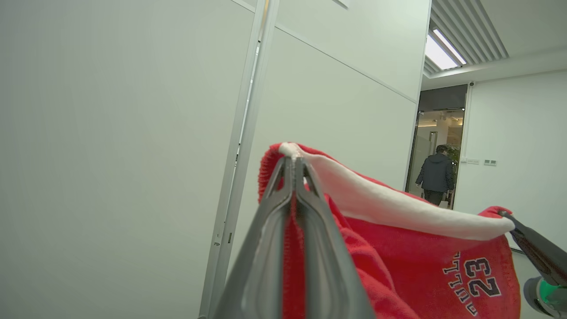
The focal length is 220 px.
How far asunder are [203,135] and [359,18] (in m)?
0.879

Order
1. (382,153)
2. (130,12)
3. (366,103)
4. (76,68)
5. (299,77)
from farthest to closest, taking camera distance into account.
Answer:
1. (382,153)
2. (366,103)
3. (299,77)
4. (130,12)
5. (76,68)

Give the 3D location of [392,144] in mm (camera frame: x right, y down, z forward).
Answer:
(619, -48, 1213)

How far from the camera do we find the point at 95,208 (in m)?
0.519

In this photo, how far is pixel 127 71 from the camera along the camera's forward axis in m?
0.536

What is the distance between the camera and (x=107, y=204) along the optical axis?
0.532 m

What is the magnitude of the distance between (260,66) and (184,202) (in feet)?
1.650

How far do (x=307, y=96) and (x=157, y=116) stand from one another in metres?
0.534

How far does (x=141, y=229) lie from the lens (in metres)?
0.576

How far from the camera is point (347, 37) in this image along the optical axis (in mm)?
946

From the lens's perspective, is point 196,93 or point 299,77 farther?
point 299,77

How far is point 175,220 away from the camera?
624 mm

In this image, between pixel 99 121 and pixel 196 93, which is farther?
pixel 196 93

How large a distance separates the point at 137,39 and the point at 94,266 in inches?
23.09

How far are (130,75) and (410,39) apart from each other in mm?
1407

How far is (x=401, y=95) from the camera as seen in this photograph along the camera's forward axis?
1.229 m

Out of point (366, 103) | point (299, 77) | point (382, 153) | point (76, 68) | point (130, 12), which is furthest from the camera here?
point (382, 153)

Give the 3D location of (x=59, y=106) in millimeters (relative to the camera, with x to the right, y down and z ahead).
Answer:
(-511, -104, 470)

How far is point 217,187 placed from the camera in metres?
0.690

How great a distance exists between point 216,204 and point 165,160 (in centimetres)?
20.8

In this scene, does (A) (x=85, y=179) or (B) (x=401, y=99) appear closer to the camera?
(A) (x=85, y=179)

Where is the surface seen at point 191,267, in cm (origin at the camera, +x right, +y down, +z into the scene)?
(-28.1, 35.4, 65.6)

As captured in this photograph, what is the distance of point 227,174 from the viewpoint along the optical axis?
2.317 feet
